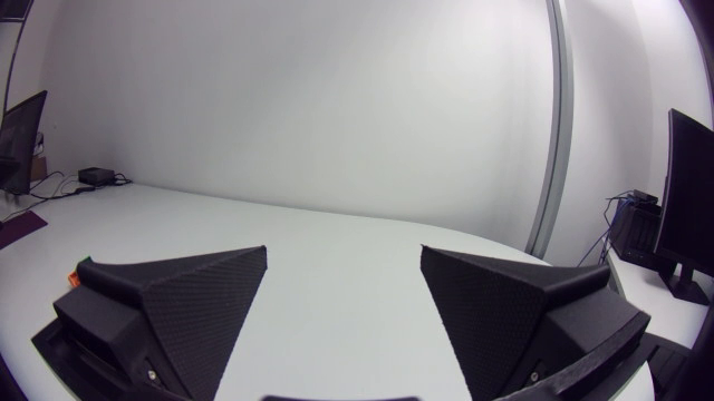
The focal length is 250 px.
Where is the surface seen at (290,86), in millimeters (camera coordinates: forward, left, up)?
(731, 177, 314)

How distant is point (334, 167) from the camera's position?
784 millimetres

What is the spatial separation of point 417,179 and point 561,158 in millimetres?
454

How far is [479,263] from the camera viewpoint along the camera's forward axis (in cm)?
7.1

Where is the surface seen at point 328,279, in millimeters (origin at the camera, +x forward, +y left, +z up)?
(431, 34, -163)

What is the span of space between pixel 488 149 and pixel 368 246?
520 millimetres

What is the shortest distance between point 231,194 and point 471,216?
83.5cm

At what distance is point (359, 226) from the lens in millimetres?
702

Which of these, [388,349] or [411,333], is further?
[411,333]

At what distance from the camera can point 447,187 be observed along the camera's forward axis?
2.566ft

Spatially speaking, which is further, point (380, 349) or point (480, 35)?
point (480, 35)

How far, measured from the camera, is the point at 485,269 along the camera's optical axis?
0.07m

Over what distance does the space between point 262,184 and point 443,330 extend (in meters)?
0.69

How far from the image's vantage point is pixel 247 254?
0.292 feet

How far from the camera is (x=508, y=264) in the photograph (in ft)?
0.22

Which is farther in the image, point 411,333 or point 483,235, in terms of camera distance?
point 483,235

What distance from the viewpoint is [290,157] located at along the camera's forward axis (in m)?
0.78
